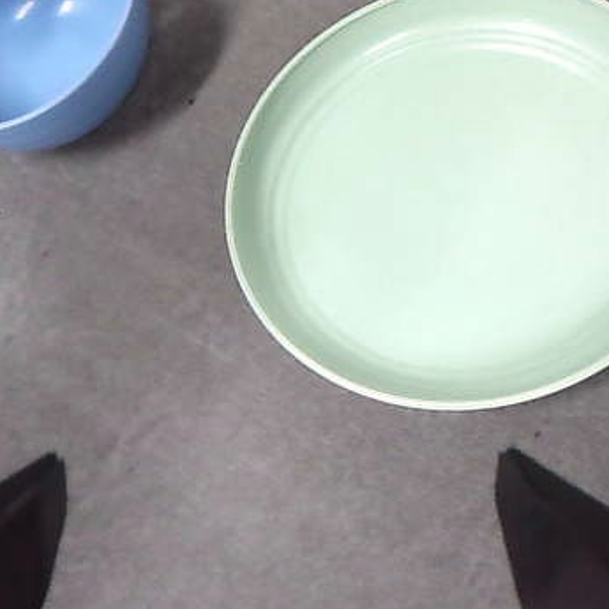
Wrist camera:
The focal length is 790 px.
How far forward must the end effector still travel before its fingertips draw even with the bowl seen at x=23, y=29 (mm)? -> Close to 376mm.
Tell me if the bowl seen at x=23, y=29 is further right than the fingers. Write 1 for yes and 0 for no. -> 0
